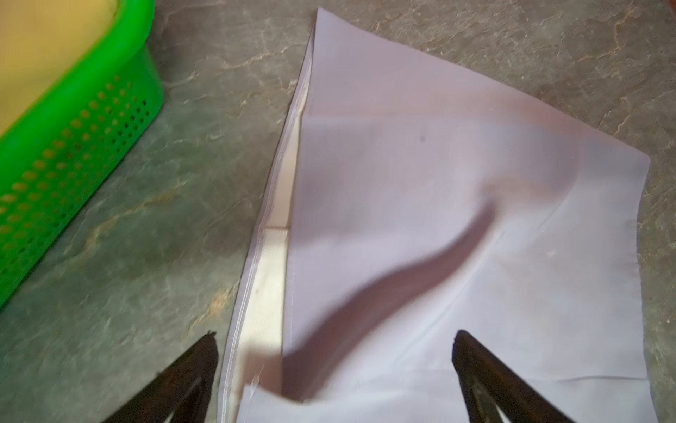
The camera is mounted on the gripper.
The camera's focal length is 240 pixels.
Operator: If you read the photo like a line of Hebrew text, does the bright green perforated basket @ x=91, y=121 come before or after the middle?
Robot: after
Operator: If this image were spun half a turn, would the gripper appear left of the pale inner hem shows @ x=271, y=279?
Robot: yes
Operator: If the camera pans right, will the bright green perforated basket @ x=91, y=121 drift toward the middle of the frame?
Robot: no
